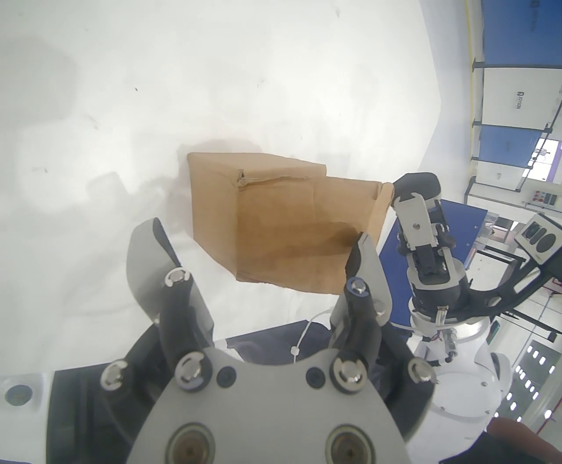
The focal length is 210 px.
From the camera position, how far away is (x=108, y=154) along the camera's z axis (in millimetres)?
140

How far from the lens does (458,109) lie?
2.784m

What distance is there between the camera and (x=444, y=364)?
21.4cm

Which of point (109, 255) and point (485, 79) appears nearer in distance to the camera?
point (109, 255)

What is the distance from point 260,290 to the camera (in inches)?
11.70

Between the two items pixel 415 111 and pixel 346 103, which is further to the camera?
pixel 415 111

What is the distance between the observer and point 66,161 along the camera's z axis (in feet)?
0.415

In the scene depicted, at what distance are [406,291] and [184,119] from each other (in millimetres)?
651

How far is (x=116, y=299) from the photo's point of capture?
0.175 m

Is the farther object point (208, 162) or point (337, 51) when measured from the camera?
point (337, 51)

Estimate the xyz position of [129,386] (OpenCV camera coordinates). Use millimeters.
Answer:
(-43, 47, 60)

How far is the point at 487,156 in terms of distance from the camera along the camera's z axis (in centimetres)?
396.7

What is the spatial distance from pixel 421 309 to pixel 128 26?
0.363 m

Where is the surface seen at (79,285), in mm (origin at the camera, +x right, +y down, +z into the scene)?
(-148, 41, 153)

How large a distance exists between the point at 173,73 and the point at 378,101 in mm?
320

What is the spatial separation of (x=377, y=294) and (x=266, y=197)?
0.071 metres

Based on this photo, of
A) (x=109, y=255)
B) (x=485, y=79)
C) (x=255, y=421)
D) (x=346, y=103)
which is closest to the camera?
(x=255, y=421)

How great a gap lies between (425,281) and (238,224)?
201mm

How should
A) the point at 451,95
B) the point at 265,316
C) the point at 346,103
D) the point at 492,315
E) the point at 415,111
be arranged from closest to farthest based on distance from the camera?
1. the point at 492,315
2. the point at 346,103
3. the point at 265,316
4. the point at 415,111
5. the point at 451,95

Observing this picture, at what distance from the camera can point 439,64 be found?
6.460ft

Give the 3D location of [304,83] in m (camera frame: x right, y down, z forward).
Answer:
(0.036, -0.166, 0.230)

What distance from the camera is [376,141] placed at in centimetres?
37.1

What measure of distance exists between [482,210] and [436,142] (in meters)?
2.890
